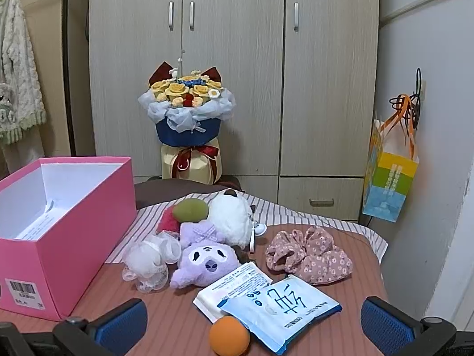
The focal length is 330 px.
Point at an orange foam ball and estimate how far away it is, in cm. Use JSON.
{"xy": [229, 338], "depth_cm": 30.3}
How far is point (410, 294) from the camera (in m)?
0.85
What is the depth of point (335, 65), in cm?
106.6
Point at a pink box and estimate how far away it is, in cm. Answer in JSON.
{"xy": [43, 257], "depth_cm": 29.3}
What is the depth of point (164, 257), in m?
0.40
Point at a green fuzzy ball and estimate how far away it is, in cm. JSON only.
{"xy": [192, 209], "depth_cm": 46.4}
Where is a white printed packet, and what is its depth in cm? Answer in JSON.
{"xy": [276, 312], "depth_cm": 32.8}
